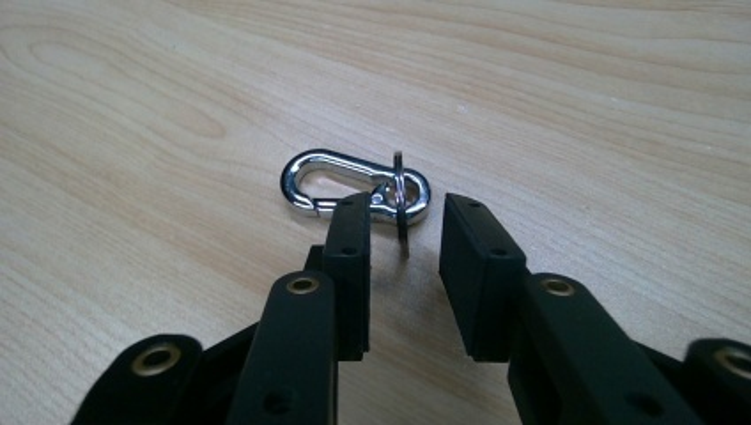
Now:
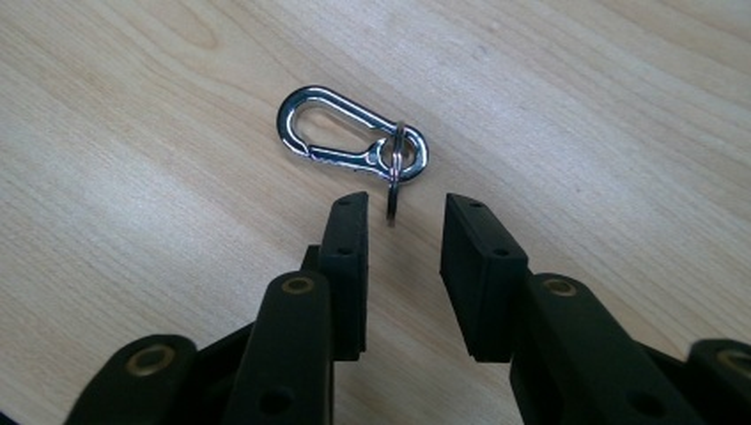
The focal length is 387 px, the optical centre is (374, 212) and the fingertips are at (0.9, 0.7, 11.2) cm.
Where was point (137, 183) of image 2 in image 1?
[140, 262]
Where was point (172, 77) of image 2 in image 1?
[183, 164]
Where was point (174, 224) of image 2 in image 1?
[176, 298]
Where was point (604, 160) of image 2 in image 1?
[603, 177]
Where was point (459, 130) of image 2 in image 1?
[456, 170]
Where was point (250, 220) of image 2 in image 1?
[256, 283]
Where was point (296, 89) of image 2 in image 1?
[296, 155]
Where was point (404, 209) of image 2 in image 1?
[414, 249]
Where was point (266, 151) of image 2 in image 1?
[271, 215]
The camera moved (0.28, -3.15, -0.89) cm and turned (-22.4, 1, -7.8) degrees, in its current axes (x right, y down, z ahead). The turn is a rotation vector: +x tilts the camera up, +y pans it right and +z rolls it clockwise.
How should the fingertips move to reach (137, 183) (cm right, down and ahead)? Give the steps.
Same point in image 1: (140, 262)
Lens distortion: small
With the camera's turn undone = (140, 262) rotated by (22.4, -1, 7.8) degrees = (126, 73)
Shift in y = 73 - 183 = -110 px
Pixels from centre = 73 - 212 = -139 px
Depth = (focal length * move down - pixels from centre * move ahead) / shift = (387 * (-3.15) - (-139) * (-0.89)) / (-110) = (-1219.05 - 123.71) / (-110) = -1342.76 / (-110) = 12.2 cm
Right of the camera = (x - centre x) * depth / focal length = (137 - 374) * 12.2 / 387 = -7.5 cm
Down from the camera = (y - centre y) * depth / focal length = (183 - 212) * 12.2 / 387 = -0.9 cm
From the fingertips = (right, down, depth) - fingertips = (-7.5, -0.9, 12.2) - (0.9, 0.7, 11.2) = (-8.4, -1.6, 1.0) cm
If I closed now, would that point be between the fingertips? no
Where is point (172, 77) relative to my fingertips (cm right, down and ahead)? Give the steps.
Same point in image 1: (183, 164)
Lens distortion: small
With the camera's turn undone = (183, 164) rotated by (22.4, -1, 7.8) degrees = (165, -40)
Shift in y = -40 - 77 = -117 px
Pixels from centre = -40 - 212 = -252 px
Depth = (focal length * move down - pixels from centre * move ahead) / shift = (387 * (-3.15) - (-252) * (-0.89)) / (-117) = (-1219.05 - 224.28) / (-117) = -1443.33 / (-117) = 12.3 cm
Right of the camera = (x - centre x) * depth / focal length = (172 - 374) * 12.3 / 387 = -6.4 cm
Down from the camera = (y - centre y) * depth / focal length = (77 - 212) * 12.3 / 387 = -4.3 cm
From the fingertips = (right, down, depth) - fingertips = (-6.4, -4.3, 12.3) - (0.9, 0.7, 11.2) = (-7.3, -5.0, 1.1) cm
If I closed now, would that point be between the fingertips? no
